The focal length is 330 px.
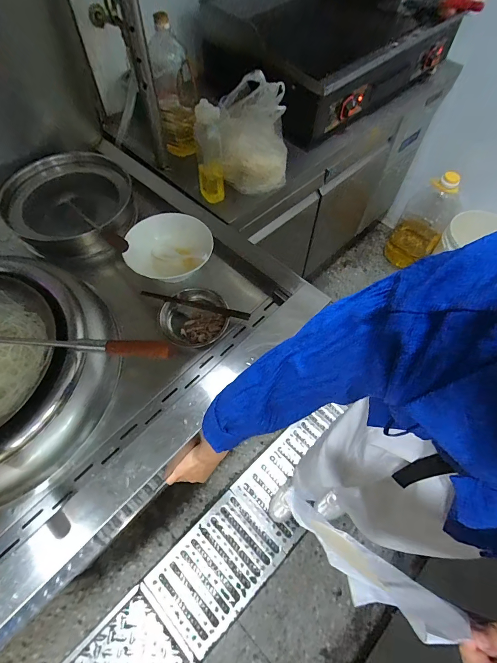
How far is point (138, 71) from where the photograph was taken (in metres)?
0.739

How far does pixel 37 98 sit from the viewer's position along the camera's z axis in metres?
1.020

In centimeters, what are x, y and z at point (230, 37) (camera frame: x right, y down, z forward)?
(-5.1, -83.2, 97.4)

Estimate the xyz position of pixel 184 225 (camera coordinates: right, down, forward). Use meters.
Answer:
(-0.149, -0.247, 0.793)

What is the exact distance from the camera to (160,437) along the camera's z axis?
1.863 ft

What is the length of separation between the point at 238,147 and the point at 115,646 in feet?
4.837

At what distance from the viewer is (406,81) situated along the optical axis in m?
1.177

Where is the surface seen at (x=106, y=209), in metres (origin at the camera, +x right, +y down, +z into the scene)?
(-0.379, -0.324, 0.907)

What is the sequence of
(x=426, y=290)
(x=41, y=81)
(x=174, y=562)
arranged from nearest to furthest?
(x=426, y=290) < (x=41, y=81) < (x=174, y=562)

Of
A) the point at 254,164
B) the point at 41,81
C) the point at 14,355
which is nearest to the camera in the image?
the point at 14,355

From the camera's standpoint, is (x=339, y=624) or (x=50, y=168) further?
(x=339, y=624)

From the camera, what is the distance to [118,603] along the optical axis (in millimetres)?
1061

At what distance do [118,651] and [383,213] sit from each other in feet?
6.831

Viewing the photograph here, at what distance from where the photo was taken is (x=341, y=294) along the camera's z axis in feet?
5.655

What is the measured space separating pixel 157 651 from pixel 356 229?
1.834 metres

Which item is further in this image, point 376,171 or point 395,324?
point 376,171

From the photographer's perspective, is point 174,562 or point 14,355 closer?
point 14,355

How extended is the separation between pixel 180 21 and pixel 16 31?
1.501ft

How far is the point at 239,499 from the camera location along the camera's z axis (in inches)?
47.45

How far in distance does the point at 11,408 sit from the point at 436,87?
5.554 ft

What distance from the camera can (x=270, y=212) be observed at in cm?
96.7

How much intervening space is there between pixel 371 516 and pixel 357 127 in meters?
1.112

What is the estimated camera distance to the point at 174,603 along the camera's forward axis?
3.478ft
